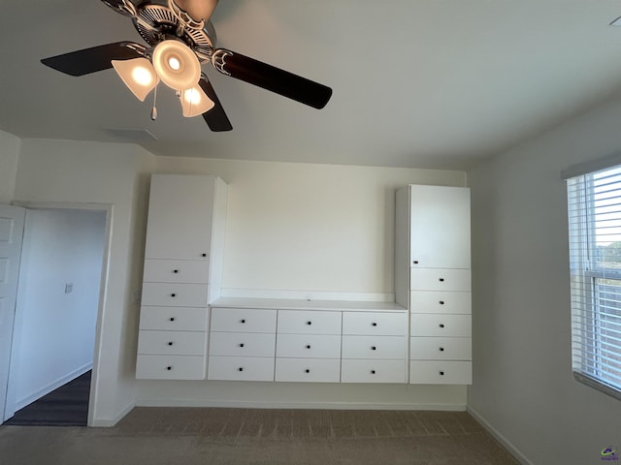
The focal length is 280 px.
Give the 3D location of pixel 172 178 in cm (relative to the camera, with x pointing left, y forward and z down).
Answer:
(127, 260, -49)

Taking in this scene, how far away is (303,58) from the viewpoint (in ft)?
4.52

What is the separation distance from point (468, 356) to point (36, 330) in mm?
4126

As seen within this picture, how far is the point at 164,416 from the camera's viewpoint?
2625 millimetres

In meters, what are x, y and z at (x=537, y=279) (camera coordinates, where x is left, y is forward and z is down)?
(-1.71, 2.14, 0.36)

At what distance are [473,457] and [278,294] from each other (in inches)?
81.8

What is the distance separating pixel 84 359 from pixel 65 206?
2.15m

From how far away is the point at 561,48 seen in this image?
126 cm

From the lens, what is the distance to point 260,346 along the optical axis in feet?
8.19

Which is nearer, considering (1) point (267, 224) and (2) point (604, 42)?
(2) point (604, 42)

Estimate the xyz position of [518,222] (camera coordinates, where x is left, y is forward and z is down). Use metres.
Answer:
(-1.72, 2.34, -0.08)

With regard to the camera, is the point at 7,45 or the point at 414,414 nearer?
the point at 7,45

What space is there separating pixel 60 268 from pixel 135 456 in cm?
210

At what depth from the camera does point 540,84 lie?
1533 millimetres

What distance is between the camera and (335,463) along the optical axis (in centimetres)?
212

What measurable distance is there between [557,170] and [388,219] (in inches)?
55.7

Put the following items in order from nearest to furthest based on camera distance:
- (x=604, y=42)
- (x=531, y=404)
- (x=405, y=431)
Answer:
(x=604, y=42), (x=531, y=404), (x=405, y=431)

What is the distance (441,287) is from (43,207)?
368 cm

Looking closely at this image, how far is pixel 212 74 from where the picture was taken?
152 centimetres

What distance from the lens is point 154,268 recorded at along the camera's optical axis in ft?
8.26

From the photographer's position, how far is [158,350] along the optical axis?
2451mm

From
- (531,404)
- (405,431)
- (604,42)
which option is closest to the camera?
(604,42)

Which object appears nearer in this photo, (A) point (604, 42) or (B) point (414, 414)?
(A) point (604, 42)
